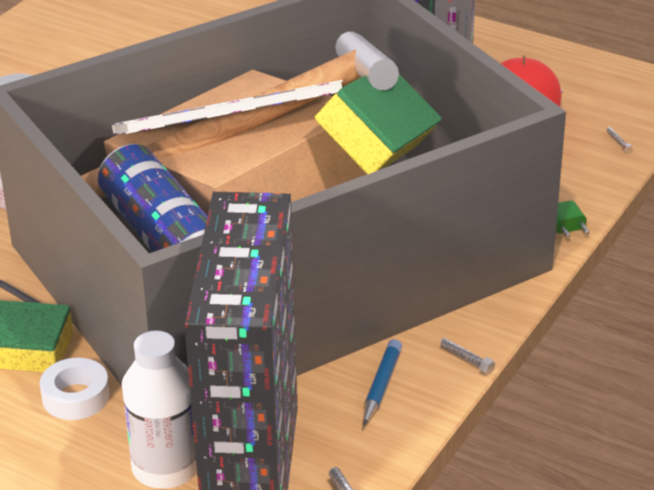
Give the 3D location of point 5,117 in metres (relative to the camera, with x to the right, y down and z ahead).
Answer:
(-0.276, -0.110, 1.438)

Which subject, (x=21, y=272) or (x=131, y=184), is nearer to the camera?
(x=131, y=184)

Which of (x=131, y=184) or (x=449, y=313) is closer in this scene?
(x=131, y=184)

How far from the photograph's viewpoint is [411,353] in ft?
4.70

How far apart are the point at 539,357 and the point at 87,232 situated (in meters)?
1.42

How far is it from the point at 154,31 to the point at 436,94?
0.43 m

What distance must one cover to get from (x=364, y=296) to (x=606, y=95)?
0.48 metres

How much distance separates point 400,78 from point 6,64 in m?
0.55

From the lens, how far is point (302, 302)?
136.6 cm

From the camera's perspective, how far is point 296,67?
1.62m

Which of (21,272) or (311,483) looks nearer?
(311,483)

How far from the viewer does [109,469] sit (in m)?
1.32

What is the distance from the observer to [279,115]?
1460 mm

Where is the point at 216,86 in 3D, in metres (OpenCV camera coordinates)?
(-0.104, -0.149, 1.577)

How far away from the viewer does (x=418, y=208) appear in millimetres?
1383

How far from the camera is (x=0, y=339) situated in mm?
1405

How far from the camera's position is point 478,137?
1.39 m
